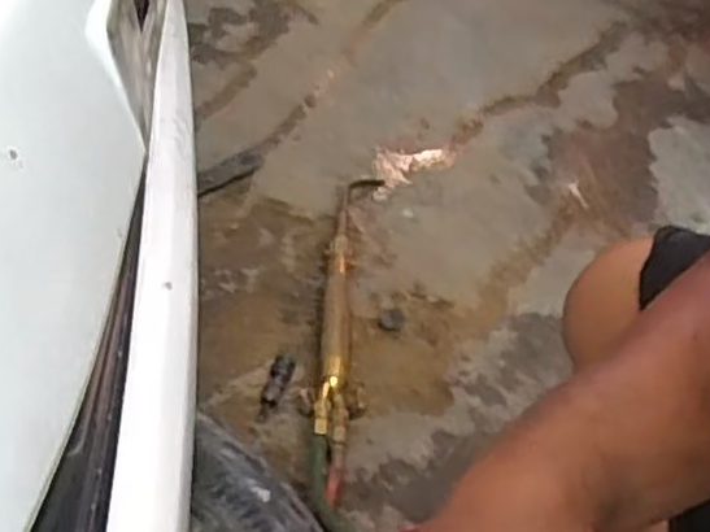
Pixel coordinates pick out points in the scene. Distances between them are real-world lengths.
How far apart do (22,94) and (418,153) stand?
0.79 metres

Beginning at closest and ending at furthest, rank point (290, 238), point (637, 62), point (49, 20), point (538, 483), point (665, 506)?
point (538, 483), point (665, 506), point (49, 20), point (290, 238), point (637, 62)

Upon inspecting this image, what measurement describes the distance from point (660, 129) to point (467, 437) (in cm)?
59.5

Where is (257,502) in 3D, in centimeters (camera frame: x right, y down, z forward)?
(-6.7, 16.3, 63.3)

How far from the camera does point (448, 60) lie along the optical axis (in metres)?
1.57

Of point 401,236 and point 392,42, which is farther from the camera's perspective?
point 392,42

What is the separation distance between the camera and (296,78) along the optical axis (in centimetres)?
122.8

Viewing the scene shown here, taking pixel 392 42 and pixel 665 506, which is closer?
pixel 665 506

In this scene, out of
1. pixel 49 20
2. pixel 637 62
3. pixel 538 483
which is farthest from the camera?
pixel 637 62

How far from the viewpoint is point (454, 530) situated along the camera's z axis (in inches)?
12.10

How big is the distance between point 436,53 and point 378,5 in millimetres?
198

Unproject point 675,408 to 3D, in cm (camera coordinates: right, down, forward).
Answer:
(12.6, 5.6, 36.6)

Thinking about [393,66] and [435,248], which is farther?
[393,66]

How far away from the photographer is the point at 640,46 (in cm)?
137.2

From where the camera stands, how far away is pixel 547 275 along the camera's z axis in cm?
106.5

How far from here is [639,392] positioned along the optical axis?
1.205ft

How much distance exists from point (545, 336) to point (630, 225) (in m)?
0.26

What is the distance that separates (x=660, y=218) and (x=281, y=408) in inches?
21.89

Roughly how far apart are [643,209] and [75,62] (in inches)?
34.52

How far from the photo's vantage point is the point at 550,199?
114.1cm

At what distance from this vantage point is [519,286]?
104.3 centimetres

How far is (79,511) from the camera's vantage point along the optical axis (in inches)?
18.22

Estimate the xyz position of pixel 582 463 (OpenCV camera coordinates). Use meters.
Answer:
(0.081, 0.071, 0.333)
